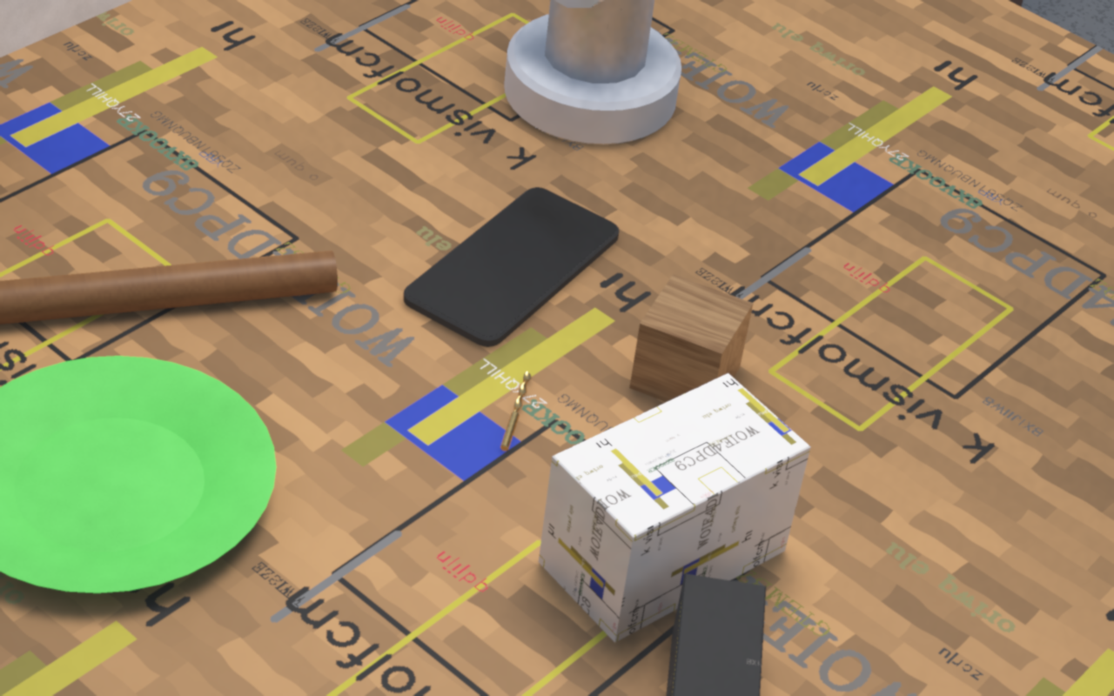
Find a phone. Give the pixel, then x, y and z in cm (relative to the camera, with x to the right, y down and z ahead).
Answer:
[511, 266], at (-2.8, -5.0, 126.6)

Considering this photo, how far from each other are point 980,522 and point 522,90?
0.44 meters

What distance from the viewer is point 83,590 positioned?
1.03m

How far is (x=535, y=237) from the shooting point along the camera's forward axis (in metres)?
1.29

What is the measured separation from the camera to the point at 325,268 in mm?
1226

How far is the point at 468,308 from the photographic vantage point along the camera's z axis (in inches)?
48.55

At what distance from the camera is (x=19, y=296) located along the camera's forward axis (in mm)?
1181

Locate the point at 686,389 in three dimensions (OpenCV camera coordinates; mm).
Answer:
(74, 24, 1188)

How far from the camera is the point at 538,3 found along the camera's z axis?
1505 mm

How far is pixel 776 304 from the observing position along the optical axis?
50.22 inches

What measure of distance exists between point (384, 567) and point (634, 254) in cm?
31.0

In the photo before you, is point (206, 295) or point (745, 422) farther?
point (206, 295)

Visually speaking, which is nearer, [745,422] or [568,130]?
[745,422]

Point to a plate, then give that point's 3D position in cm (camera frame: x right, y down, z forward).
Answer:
(125, 473), at (-23.2, 6.8, 111.2)

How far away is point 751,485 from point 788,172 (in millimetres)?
381

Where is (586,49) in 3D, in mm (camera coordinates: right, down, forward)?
(19, -197, 1358)

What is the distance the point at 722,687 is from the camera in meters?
0.98

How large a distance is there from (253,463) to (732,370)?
28.7 cm

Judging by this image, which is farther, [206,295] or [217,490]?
[206,295]
